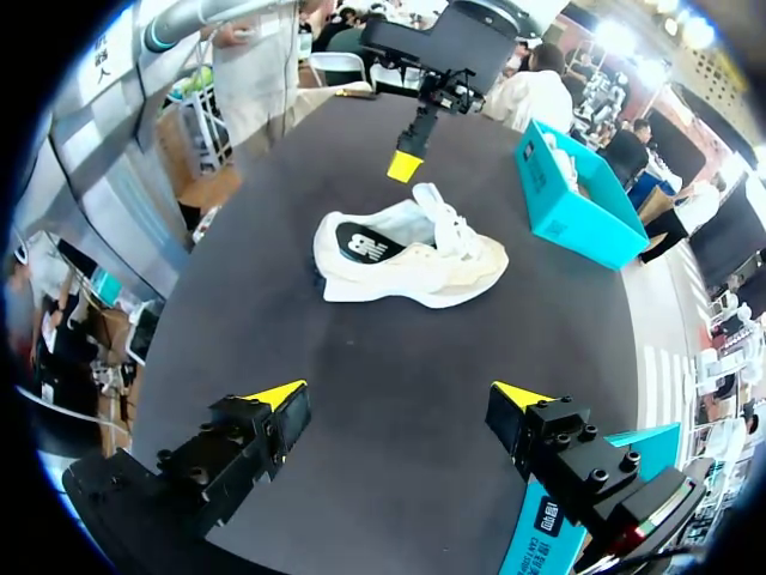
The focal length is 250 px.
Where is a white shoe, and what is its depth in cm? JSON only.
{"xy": [419, 252], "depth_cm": 28.0}
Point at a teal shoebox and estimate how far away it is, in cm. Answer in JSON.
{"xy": [602, 228], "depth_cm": 39.1}
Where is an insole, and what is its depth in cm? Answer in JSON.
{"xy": [365, 246], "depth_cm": 31.3}
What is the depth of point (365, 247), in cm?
31.3
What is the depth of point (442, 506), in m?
0.245
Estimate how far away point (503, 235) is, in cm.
45.9
